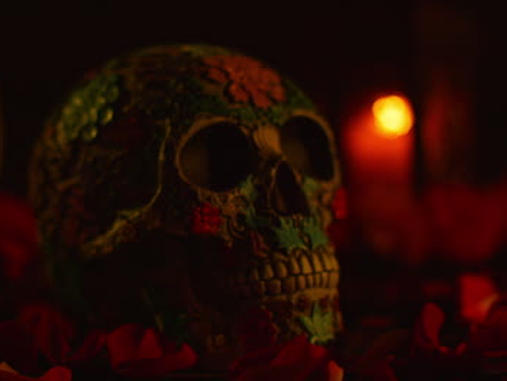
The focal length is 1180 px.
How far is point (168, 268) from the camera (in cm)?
52.3
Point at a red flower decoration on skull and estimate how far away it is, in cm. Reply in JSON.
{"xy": [246, 78], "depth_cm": 53.3}
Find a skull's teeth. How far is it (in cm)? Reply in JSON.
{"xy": [288, 275], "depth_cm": 51.6}
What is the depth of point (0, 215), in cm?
76.1
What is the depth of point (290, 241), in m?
0.518
